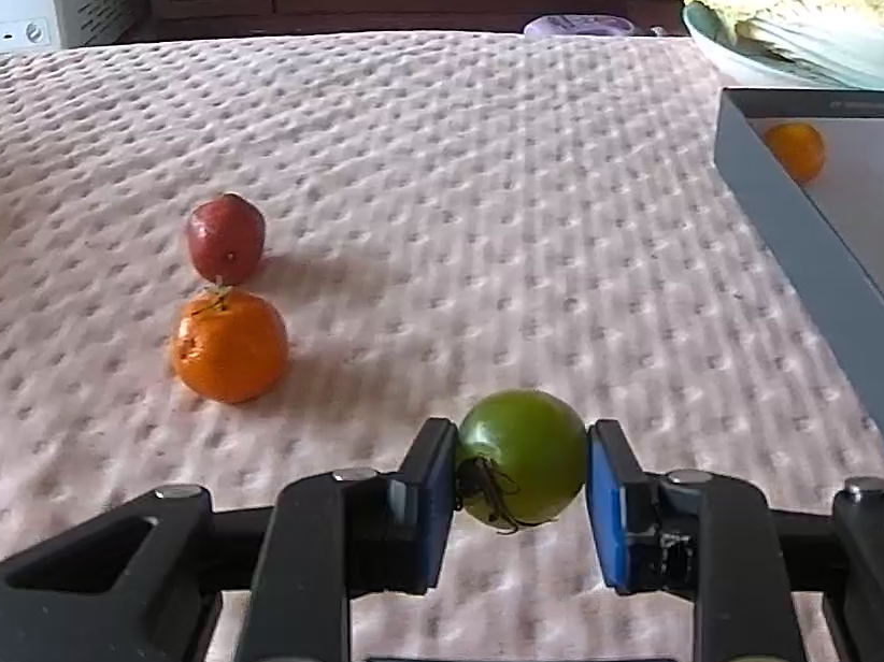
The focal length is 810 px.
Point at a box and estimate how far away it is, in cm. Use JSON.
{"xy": [870, 288], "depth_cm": 24.7}
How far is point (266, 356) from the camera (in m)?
0.251
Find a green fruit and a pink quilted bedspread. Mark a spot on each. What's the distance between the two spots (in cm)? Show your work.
Green fruit: pixel (526, 455), depth: about 14.3 cm
Pink quilted bedspread: pixel (472, 224), depth: about 35.2 cm
Gap in the image plane: about 5.4 cm
Depth gap = 35.2 - 14.3 = 20.9 cm
Total distance = sqrt(gap in the image plane^2 + depth gap^2) = sqrt(5.4^2 + 20.9^2) = 21.6 cm
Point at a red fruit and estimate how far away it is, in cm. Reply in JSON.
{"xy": [225, 238], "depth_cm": 29.5}
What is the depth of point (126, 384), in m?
0.258
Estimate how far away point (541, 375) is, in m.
0.271
